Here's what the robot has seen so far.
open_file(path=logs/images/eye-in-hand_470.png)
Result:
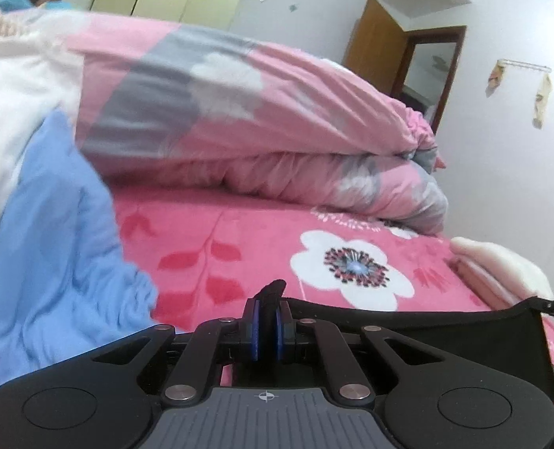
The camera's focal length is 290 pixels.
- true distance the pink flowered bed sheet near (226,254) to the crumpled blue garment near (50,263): 0.242 metres
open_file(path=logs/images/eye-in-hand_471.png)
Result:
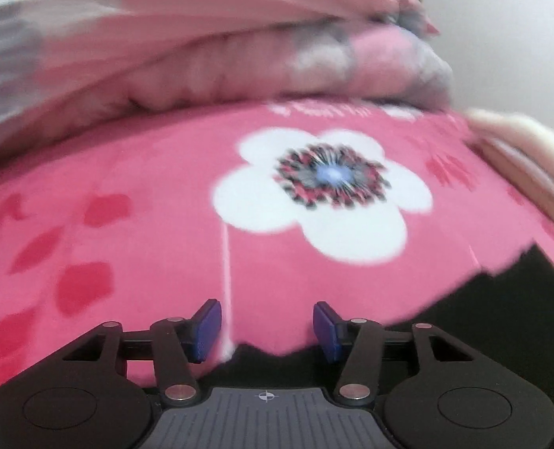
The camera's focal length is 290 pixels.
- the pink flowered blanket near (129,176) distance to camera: 0.270 metres
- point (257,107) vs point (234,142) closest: point (234,142)
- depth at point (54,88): 0.243 metres
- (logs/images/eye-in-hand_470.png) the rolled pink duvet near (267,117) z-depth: 0.480 metres
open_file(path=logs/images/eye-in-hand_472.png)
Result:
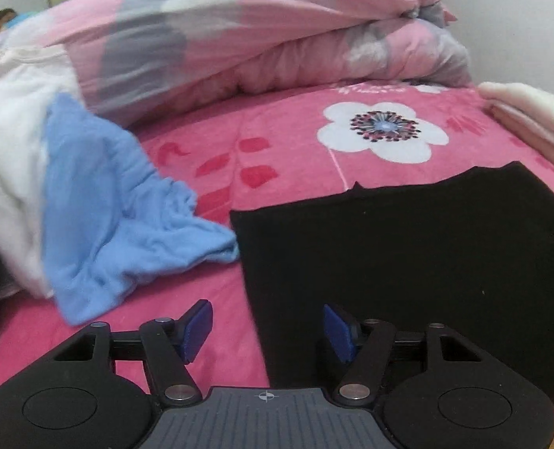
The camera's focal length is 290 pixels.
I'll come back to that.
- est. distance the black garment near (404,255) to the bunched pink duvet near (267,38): 0.466 metres
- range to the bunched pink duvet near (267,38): 0.478 metres
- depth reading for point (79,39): 0.309 metres
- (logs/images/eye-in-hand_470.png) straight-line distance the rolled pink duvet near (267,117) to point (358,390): 0.477 metres
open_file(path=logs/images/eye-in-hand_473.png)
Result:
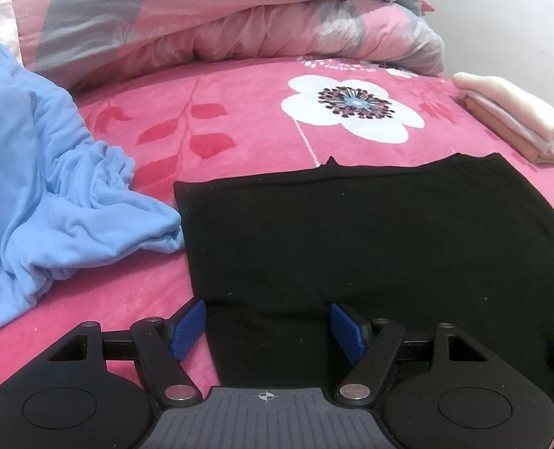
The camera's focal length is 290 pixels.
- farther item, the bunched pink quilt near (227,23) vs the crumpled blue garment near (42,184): the bunched pink quilt
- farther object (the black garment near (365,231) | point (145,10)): point (145,10)
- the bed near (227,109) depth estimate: 0.351 metres
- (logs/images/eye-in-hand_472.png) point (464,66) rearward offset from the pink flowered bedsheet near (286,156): 0.291 metres
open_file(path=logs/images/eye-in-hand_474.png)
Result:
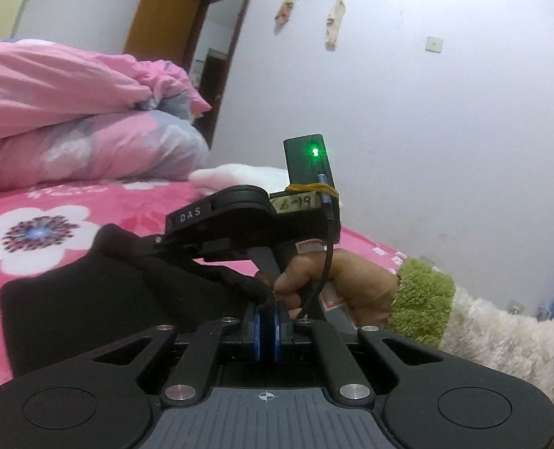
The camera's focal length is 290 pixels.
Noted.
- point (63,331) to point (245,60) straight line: 2.085 metres
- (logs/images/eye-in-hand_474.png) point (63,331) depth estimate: 0.193 metres
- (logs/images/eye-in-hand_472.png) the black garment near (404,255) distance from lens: 0.236 metres
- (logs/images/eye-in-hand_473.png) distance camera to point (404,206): 0.235 metres
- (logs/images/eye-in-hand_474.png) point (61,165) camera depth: 0.520 metres
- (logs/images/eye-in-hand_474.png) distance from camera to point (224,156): 2.047 metres
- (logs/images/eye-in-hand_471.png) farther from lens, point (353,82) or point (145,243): point (353,82)
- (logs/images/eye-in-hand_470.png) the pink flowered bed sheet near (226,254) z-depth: 0.396 metres
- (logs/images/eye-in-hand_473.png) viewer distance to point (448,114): 0.489 metres
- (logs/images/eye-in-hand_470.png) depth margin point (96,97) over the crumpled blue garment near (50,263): 0.146 metres
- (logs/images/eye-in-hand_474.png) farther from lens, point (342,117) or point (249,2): point (249,2)
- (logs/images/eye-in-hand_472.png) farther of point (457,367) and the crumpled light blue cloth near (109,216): the crumpled light blue cloth near (109,216)
